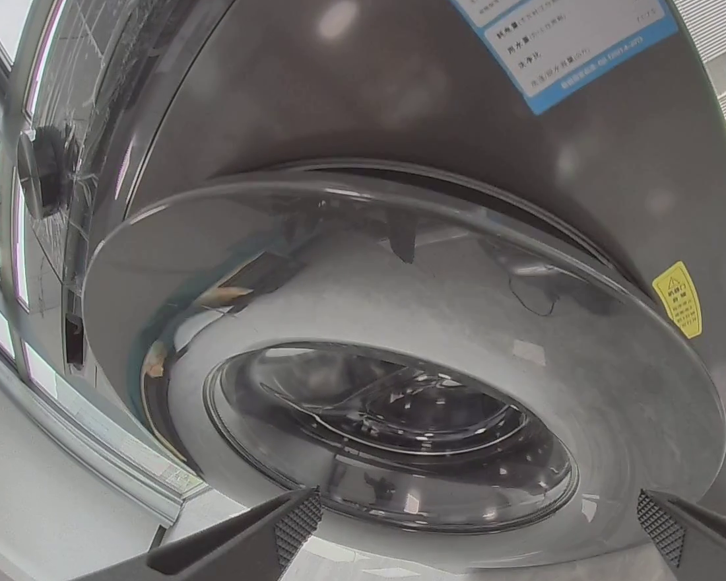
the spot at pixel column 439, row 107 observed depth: 12.0 cm.
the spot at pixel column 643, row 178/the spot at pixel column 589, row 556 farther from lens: The spot at pixel column 589, row 556.
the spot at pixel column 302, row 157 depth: 15.0 cm.
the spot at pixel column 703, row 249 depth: 10.6 cm.
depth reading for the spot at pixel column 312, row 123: 13.9 cm.
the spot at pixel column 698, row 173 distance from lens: 9.3 cm.
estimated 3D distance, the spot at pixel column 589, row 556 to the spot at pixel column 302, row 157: 64.0 cm.
